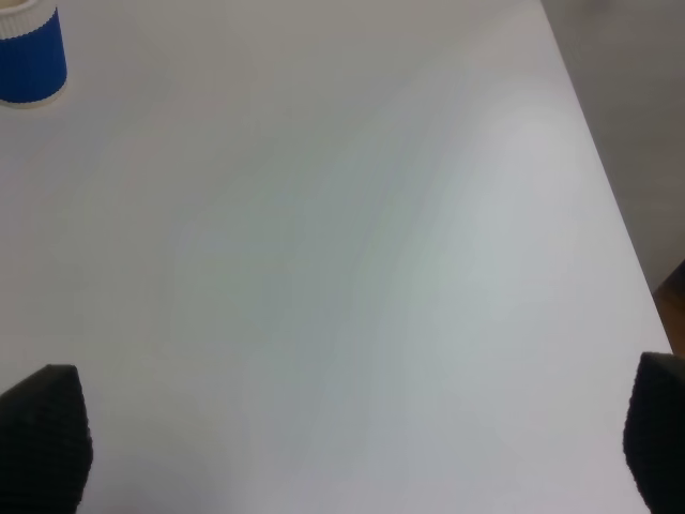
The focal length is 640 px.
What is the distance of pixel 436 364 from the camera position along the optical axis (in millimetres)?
362

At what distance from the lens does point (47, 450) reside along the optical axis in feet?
0.338

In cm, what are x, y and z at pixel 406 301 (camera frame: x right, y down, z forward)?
(3.9, 2.4, 38.4)

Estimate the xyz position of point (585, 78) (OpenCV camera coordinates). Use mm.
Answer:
(297, -220, 787)

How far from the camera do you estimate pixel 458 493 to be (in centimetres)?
31.9

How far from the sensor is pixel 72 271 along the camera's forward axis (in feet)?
1.153

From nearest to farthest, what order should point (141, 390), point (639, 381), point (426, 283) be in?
point (639, 381) → point (141, 390) → point (426, 283)

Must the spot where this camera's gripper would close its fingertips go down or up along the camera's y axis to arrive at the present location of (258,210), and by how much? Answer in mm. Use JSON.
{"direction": "up", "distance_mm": 62}

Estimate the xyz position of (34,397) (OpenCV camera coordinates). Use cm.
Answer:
(-4.7, 2.1, 10.1)

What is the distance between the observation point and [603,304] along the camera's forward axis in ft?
1.343

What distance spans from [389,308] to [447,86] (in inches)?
8.89

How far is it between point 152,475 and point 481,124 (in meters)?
0.343

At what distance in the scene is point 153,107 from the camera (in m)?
0.440

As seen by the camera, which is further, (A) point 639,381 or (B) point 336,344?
(B) point 336,344

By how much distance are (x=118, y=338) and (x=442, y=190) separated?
0.767ft

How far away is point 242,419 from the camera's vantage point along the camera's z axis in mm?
322

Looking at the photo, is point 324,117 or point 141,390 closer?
point 141,390

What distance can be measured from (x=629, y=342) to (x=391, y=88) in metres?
0.253

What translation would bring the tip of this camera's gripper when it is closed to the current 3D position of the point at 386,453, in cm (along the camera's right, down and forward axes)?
(1.9, 6.6, 20.6)

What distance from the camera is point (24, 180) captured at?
1.259ft

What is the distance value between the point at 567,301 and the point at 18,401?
1.181 feet

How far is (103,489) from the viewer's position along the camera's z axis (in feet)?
0.957

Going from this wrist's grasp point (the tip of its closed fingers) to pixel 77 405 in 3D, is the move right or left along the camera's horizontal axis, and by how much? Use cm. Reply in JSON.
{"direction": "left", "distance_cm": 5.1}

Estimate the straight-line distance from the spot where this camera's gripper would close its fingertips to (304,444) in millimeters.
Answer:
211

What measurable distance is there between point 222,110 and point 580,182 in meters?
0.263

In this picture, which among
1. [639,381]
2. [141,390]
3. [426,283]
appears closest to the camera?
[639,381]

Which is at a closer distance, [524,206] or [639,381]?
[639,381]
